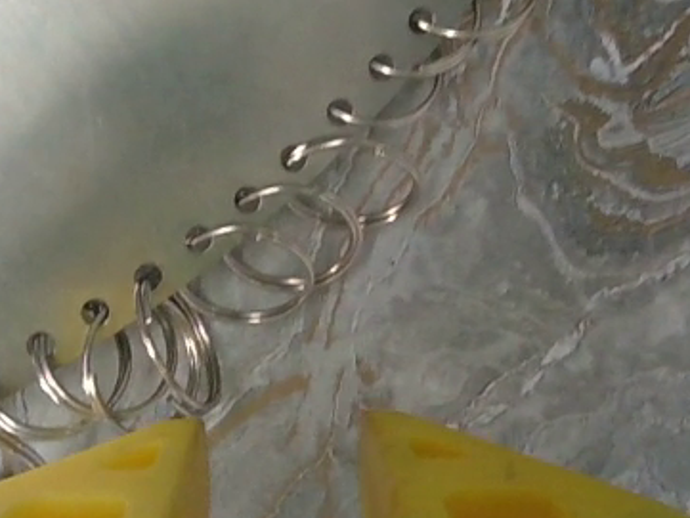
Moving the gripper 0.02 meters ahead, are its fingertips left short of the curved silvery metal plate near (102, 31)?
yes

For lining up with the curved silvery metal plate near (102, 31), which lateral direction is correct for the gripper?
left

